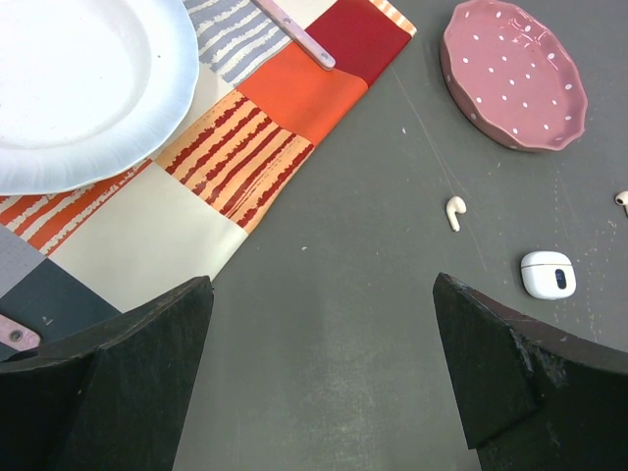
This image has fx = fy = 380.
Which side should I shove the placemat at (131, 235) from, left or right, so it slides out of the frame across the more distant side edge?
left
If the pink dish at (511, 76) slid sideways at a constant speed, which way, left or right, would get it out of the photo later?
left
